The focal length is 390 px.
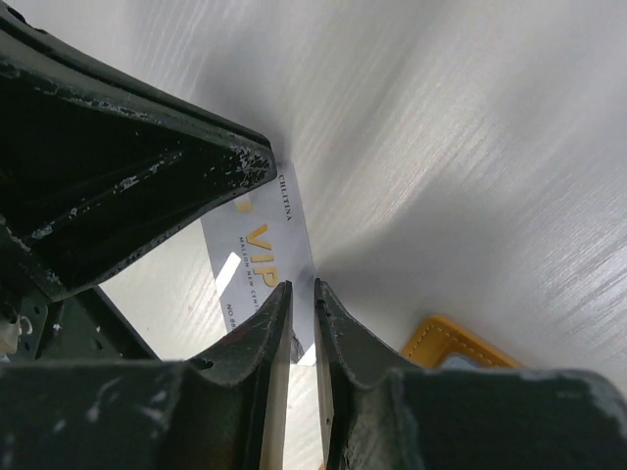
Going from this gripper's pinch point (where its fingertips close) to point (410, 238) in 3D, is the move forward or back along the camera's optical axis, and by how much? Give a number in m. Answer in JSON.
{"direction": "back", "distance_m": 0.020}

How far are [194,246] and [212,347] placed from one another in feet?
0.34

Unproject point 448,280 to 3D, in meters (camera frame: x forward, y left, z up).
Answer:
(0.126, -0.044, -0.014)

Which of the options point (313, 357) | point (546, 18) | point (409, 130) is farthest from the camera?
point (313, 357)

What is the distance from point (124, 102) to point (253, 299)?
0.10 metres

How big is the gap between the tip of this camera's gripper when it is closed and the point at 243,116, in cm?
7.2

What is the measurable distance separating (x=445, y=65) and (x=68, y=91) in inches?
3.99

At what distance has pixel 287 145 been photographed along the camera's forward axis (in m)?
0.14

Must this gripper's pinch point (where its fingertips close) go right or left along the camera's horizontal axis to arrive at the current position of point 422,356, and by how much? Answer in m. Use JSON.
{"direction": "right", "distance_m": 0.041}

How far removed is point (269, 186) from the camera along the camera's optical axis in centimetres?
15.2

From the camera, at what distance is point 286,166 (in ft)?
0.48

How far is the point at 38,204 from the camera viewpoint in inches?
4.15

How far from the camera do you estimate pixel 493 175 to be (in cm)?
11.3

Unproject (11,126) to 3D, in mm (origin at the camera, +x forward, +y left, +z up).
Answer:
(92, 73, 27)

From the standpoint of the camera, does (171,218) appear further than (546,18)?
Yes

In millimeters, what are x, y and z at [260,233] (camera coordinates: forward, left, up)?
(160, 22, 2)

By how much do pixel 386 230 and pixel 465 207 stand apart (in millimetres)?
27

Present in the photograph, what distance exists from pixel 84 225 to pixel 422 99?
109 mm

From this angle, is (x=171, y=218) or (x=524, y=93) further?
(x=171, y=218)

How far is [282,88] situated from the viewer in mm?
140

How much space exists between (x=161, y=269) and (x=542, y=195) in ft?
0.56

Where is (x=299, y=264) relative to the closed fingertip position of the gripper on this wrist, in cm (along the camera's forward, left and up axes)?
(0.5, 0.2, 1.0)

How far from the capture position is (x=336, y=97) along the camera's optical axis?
5.16 inches

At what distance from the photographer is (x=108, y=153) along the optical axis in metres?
0.11

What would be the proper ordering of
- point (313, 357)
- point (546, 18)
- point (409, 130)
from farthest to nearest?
point (313, 357) > point (409, 130) > point (546, 18)

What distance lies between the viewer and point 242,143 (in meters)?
0.13
